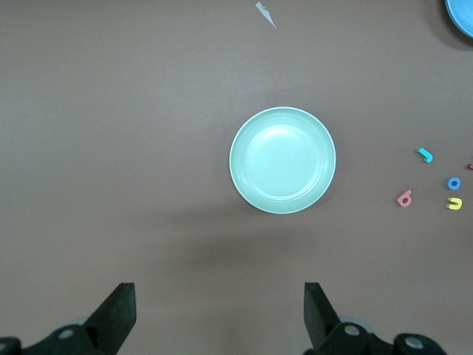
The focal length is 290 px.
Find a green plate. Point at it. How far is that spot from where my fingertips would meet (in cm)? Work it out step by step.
Where the fingertips would meet: at (220, 289), depth ≈ 16.4 cm
Green plate: at (281, 160), depth ≈ 54.5 cm
Ahead = object depth - fingertip depth = 54.5 - 16.4 = 38.1 cm
Right of the fingertips ≈ 9.2 cm
Down from the fingertips ≈ -10.0 cm
Straight-line distance = √(ahead² + right² + down²) = √(38.1² + 9.2² + (-10.0)²) = 40.5 cm
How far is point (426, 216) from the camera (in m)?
0.572
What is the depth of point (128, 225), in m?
0.564
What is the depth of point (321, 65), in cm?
52.9
